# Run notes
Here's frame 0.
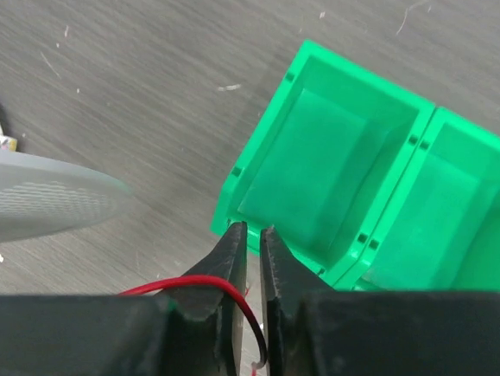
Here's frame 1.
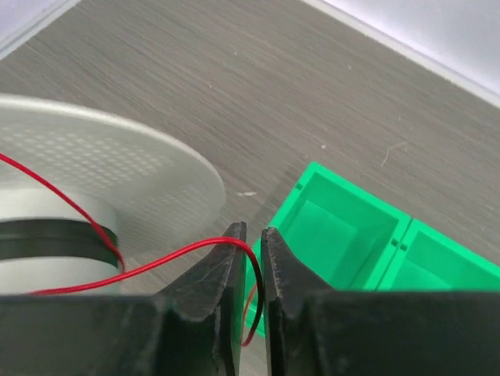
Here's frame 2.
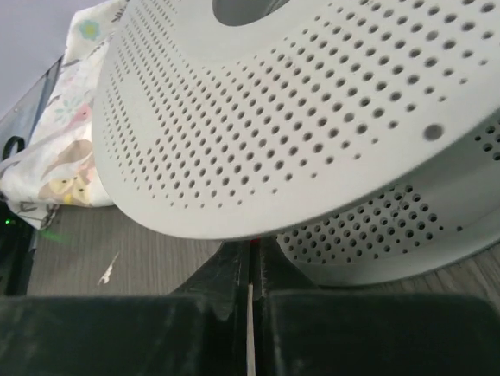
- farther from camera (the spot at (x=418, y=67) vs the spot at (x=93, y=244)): The spot at (x=93, y=244)
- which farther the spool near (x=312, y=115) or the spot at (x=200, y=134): The spot at (x=200, y=134)
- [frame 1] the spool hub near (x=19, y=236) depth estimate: 15.0 cm
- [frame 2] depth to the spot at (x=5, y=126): 56.1 cm
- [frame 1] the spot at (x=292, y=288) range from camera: 8.5 cm
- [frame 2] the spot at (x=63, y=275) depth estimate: 26.4 cm
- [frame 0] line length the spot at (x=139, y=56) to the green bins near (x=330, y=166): 22.9 cm
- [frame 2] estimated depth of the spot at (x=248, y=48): 11.2 cm
